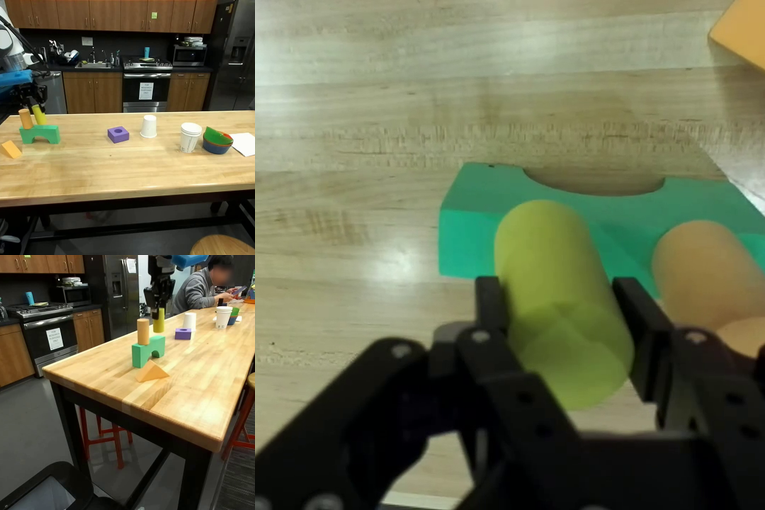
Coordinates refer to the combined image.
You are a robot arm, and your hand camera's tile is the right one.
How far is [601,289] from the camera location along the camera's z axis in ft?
0.50

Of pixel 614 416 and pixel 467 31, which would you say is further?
pixel 614 416

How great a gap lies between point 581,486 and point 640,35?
0.25m

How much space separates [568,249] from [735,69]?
6.67 inches

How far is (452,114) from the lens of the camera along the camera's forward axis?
29.5cm

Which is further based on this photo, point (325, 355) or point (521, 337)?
point (325, 355)

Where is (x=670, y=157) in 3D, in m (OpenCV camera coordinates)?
(0.088, -0.054, 0.296)

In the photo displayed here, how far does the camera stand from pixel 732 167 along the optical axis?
295 mm

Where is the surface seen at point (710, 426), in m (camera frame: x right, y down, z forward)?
(0.034, 0.029, 0.092)

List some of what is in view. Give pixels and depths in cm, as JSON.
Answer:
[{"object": "orange-tan cylinder", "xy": [719, 277], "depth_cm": 18.8}, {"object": "arched green block", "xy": [469, 240], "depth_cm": 24.5}, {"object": "yellow cylinder", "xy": [556, 283], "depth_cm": 14.8}]

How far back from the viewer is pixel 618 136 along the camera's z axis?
0.29 metres

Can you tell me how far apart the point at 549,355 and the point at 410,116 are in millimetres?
200

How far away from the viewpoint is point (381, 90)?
0.958 feet

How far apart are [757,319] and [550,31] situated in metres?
0.18

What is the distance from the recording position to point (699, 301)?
0.18 meters

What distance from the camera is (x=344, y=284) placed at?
35.3 centimetres

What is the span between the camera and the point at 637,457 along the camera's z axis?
91mm

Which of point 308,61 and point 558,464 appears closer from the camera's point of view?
point 558,464
